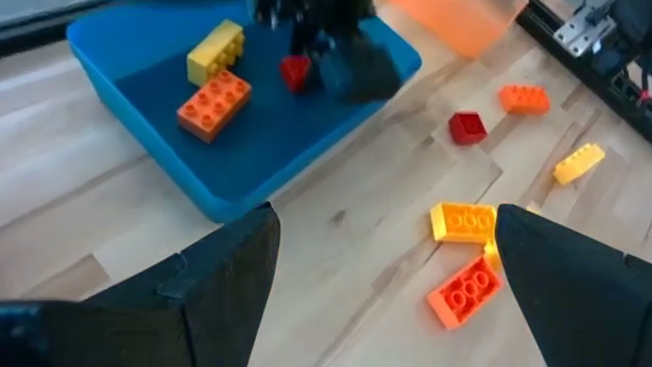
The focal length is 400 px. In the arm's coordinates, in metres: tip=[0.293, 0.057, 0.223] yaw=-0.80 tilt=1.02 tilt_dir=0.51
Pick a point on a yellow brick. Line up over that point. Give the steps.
Yellow brick: at (215, 45)
Going straight down, the gripper lands at: (246, 347)
Offset right in the image ~ -0.074 m
Offset up in the image ~ 0.239 m
Image right, in the arm's axes = (cos(yaw), sin(yaw)) = (cos(-0.80), sin(-0.80)) = (0.697, -0.717)
Image up, in the arm's axes = (-sin(yaw), cos(yaw)) = (0.717, 0.697)
Move = offset right * image right + offset up * image up = -0.074 * (0.697, -0.717) + 0.239 * (0.717, 0.697) = (0.120, 0.220) m
New position = tip + move = (0.293, 0.057) + (0.120, 0.220) = (0.413, 0.277) m
Distance to move = sqrt(0.120**2 + 0.220**2) = 0.251 m
Lined up before the move (within 0.02 m)? 0.251 >= 0.02, so no
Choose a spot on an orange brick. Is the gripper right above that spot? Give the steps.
Orange brick: at (213, 105)
Going straight down, the gripper lands at: (246, 347)
Offset right in the image ~ -0.062 m
Offset up in the image ~ 0.180 m
Image right, in the arm's axes = (cos(yaw), sin(yaw)) = (cos(-0.80), sin(-0.80)) = (0.697, -0.717)
Image up, in the arm's axes = (-sin(yaw), cos(yaw)) = (0.717, 0.697)
Move = offset right * image right + offset up * image up = -0.062 * (0.697, -0.717) + 0.180 * (0.717, 0.697) = (0.086, 0.170) m
New position = tip + move = (0.293, 0.057) + (0.086, 0.170) = (0.379, 0.227) m
Distance to move = sqrt(0.086**2 + 0.170**2) = 0.191 m
Lined up (within 0.02 m)? 0.191 >= 0.02, so no
